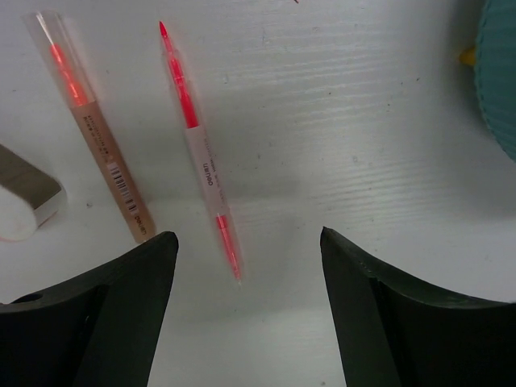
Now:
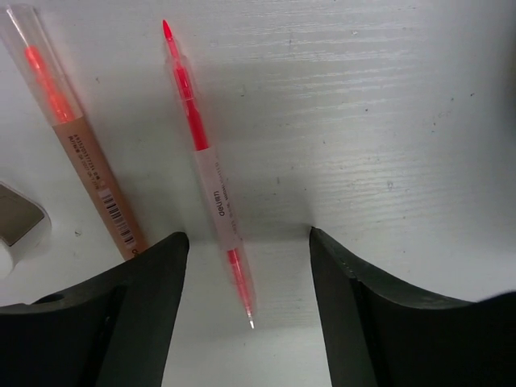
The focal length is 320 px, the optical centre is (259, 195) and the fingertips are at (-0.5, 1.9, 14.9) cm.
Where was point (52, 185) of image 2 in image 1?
[69, 161]
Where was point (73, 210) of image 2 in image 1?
[86, 183]
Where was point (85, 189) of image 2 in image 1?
[96, 162]
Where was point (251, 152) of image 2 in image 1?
[235, 132]
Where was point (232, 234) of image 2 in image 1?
[220, 202]
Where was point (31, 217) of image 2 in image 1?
[51, 188]
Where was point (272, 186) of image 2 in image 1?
[254, 161]
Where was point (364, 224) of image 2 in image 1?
[335, 195]
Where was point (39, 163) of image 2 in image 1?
[58, 142]
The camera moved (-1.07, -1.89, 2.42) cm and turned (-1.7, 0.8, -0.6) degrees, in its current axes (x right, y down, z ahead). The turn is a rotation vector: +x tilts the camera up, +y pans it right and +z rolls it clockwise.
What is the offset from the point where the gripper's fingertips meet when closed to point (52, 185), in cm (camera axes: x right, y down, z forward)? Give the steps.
Match in image 1: (69, 161)
Lens distortion: small
Corrected for the turn = (69, 161) rotated by (1.7, -0.8, 0.6) degrees = (63, 149)
Parallax in y = 149 - 185 = -36 px
Pixels from centre = 149 - 195 = -46 px
Depth = (focal length · move down - pixels from centre · move ahead) / parallax = (320 · (-1.89) - (-46) · 2.42) / (-36) = (-604.8 - (-111.32)) / (-36) = -493.48 / (-36) = 13.7 cm
Right of the camera ≈ -9.0 cm
Down from the camera ≈ -0.5 cm
Offset = (right, down, depth) - fingertips = (-9.0, -0.5, 13.7) - (-0.5, 1.9, 14.9) = (-8.5, -2.4, -1.2) cm
Is that point where the fingertips would close? no
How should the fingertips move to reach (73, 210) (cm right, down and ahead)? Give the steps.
Match in image 1: (86, 183)
Lens distortion: small
Corrected for the turn = (86, 183) rotated by (1.7, -0.8, 0.6) degrees = (80, 171)
Parallax in y = 171 - 210 = -39 px
Pixels from centre = 171 - 195 = -24 px
Depth = (focal length · move down - pixels from centre · move ahead) / parallax = (320 · (-1.89) - (-24) · 2.42) / (-39) = (-604.8 - (-58.08)) / (-39) = -546.72 / (-39) = 14.0 cm
Right of the camera = (x - centre x) · depth / focal length = (73 - 259) · 14.0 / 320 = -8.1 cm
Down from the camera = (y - centre y) · depth / focal length = (210 - 195) · 14.0 / 320 = 0.7 cm
Offset = (right, down, depth) - fingertips = (-8.1, 0.7, 14.0) - (-0.5, 1.9, 14.9) = (-7.6, -1.2, -0.9) cm
Is that point where the fingertips would close? no
